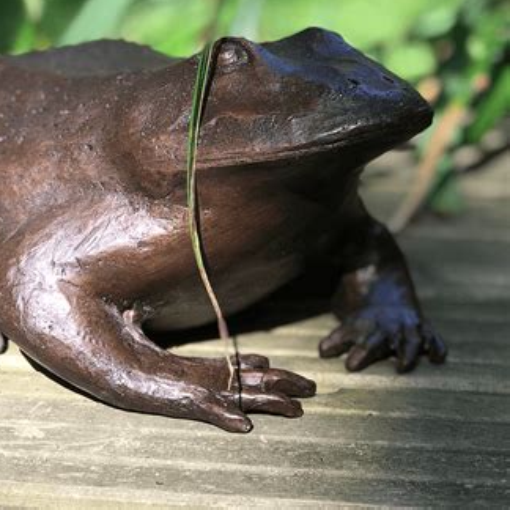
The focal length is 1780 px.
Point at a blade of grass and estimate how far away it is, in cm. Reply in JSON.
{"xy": [192, 191], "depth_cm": 50.0}
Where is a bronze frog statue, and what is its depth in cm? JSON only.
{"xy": [114, 218], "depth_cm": 52.4}
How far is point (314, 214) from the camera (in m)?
0.522
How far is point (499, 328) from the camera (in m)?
0.589
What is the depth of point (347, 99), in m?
0.491
